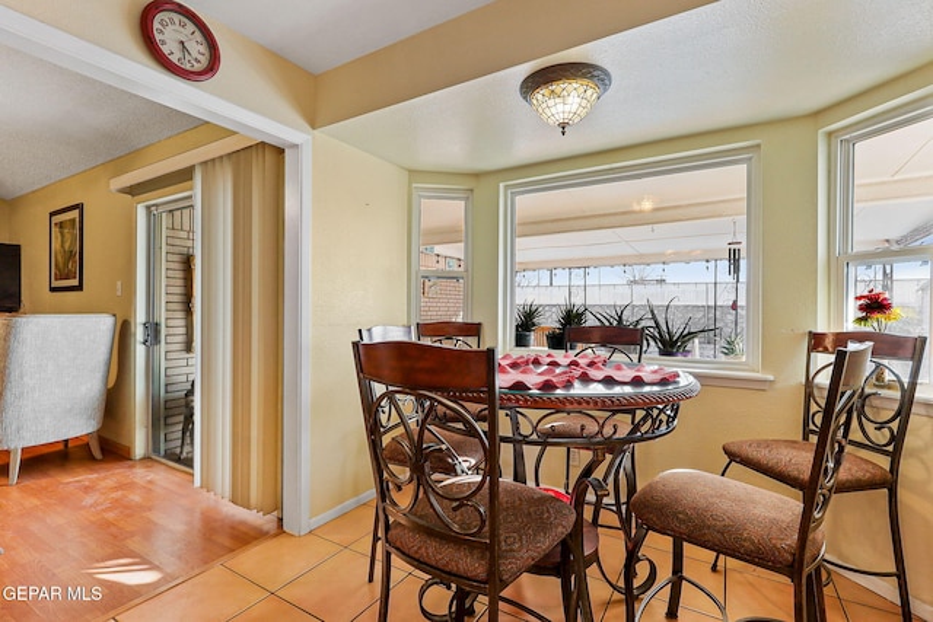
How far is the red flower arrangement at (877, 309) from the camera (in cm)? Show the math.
Edges: (855, 317), (902, 317)
Real span ≈ 19.9 cm
Apparent span = 902 - 855 = 47 px
Focal length ≈ 440 px
Depth = focal length · real span / apparent span = 440 · 19.9 / 47 = 186.3 cm
